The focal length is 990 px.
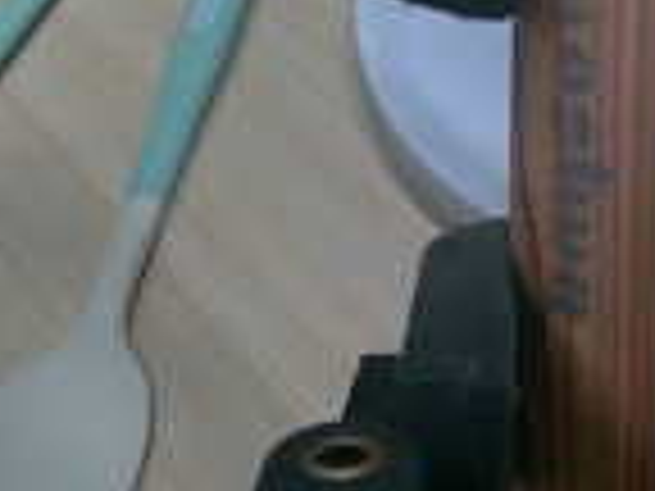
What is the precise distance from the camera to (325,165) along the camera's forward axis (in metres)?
0.269

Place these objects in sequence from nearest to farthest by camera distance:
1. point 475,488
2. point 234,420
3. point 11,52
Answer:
1. point 475,488
2. point 234,420
3. point 11,52

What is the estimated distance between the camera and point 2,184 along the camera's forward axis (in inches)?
11.50

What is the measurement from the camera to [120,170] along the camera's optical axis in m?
0.285

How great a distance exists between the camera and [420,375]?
7.3 centimetres

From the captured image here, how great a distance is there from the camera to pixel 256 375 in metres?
0.239

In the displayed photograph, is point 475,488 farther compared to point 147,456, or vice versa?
point 147,456

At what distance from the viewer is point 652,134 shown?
0.256ft

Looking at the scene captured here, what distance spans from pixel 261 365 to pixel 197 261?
0.036m

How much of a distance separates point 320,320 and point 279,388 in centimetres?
1.9

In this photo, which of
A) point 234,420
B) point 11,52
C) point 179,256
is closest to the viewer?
point 234,420

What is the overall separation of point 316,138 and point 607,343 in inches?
7.82

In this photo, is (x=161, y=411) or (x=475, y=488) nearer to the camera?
(x=475, y=488)

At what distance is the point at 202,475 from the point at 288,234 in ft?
0.211

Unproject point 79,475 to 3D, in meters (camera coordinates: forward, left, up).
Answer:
(0.235, 0.054, -0.051)

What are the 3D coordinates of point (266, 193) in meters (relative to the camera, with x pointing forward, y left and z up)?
(0.268, 0.015, 0.014)

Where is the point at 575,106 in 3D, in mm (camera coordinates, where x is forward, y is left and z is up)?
(79, -20, 11)

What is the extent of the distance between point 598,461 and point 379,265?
16.5 centimetres

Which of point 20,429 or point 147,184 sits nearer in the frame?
point 20,429

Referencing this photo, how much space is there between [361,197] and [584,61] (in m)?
0.182

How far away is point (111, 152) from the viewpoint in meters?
0.289

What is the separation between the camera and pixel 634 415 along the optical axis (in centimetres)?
8.2

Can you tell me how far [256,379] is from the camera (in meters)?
0.238
